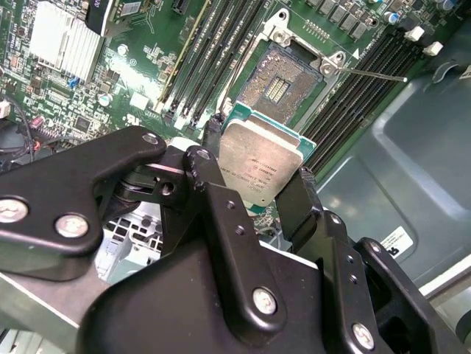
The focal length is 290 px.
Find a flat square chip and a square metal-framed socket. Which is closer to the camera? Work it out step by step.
Flat square chip: at (258, 166), depth ≈ 14.6 cm
Square metal-framed socket: at (283, 77), depth ≈ 23.5 cm
Compare the depths: 14.6 < 23.5
Closer to the camera: flat square chip
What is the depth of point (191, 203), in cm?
9.7
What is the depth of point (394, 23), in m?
0.21
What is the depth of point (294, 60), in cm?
22.8
